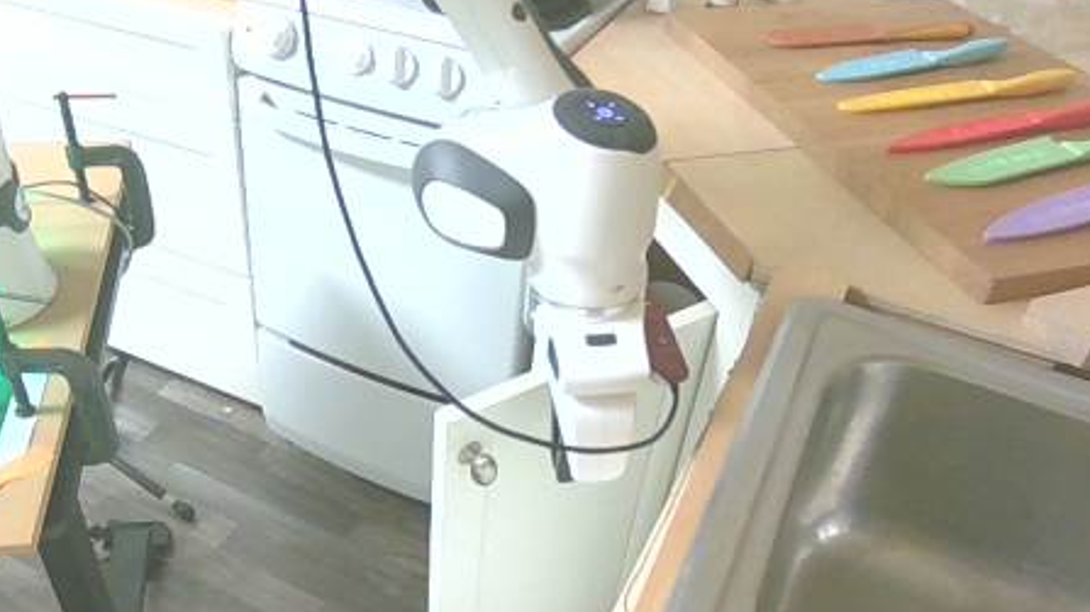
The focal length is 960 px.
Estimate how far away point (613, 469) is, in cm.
69.3
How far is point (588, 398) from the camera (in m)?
0.669
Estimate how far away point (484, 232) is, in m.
0.662
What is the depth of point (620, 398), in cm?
67.0
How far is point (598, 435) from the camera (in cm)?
67.4
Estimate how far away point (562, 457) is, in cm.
80.7
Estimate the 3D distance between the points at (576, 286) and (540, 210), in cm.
6.0
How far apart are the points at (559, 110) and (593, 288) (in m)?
0.125
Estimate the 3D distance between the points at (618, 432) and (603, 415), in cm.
1.8
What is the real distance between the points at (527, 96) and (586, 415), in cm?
23.7
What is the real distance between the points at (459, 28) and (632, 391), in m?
0.303
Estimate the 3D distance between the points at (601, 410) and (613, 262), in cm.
10.4
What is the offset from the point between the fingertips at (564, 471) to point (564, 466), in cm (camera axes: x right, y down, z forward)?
-0.3, -0.7, -2.0
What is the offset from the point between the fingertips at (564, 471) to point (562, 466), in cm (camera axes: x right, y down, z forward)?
-0.5, -0.7, -2.1
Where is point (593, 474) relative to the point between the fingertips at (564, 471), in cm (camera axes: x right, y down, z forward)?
0.3, -2.0, -14.5
